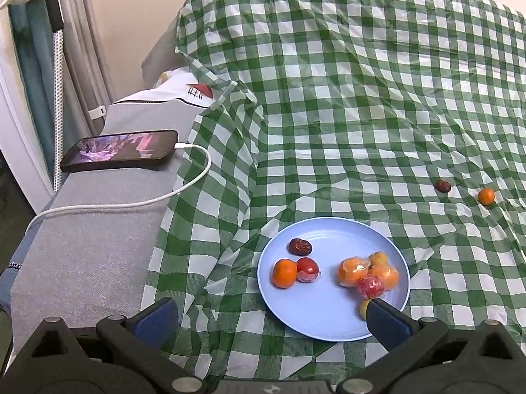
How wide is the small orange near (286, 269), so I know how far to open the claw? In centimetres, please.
3.0 centimetres
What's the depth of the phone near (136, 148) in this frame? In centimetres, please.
32.8 centimetres
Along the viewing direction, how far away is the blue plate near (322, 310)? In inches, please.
13.5 inches
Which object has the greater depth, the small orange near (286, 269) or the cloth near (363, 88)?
the cloth
